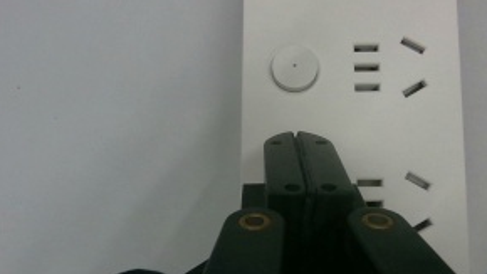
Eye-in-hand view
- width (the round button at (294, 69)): 1.5 centimeters
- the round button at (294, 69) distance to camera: 11.4 centimeters
